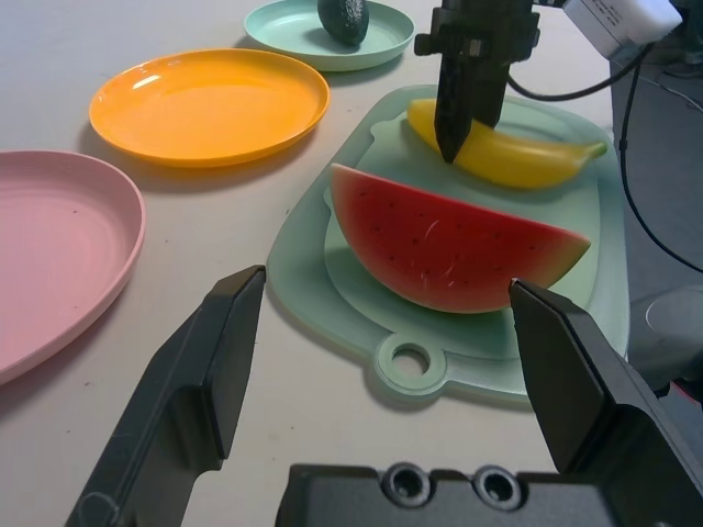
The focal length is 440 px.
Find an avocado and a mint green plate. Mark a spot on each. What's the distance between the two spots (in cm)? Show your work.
Avocado: at (343, 17), depth ≈ 49.1 cm
Mint green plate: at (287, 26), depth ≈ 53.9 cm
Difference in the image plane ≈ 7.3 cm
Depth difference = 53.9 − 49.1 = 4.8 cm
Straight-line distance = √(difference in the image plane² + depth difference²) = √(7.3² + 4.8²) = 8.7 cm
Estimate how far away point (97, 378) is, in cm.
21.3
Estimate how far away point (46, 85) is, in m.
0.43
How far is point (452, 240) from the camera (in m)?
0.21
